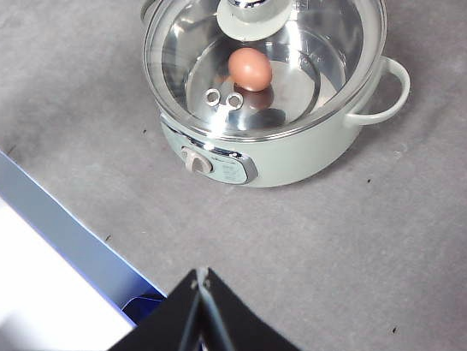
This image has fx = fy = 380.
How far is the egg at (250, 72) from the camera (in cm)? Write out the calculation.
Real span ≈ 4.7 cm
Opposite edges: (250, 48), (250, 91)
Span in pixels = 91 − 48 = 43 px
Distance = focal length × real span ÷ span in pixels = 380 × 4.7 ÷ 43 = 41.5 cm
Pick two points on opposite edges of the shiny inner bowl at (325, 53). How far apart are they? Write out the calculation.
Real span ≈ 22.3 cm
Opposite edges: (146, 70), (371, 70)
Span in pixels = 371 − 146 = 225 px
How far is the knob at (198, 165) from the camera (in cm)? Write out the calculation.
Real span ≈ 3.5 cm
Opposite edges: (182, 155), (210, 172)
Span in pixels = √((210 − 182)² + (172 − 155)²) = 33 px
Distance = focal length × real span ÷ span in pixels = 380 × 3.5 ÷ 33 = 40.3 cm
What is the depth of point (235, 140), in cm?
35.9
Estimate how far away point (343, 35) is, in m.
0.42
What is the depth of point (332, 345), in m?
0.40
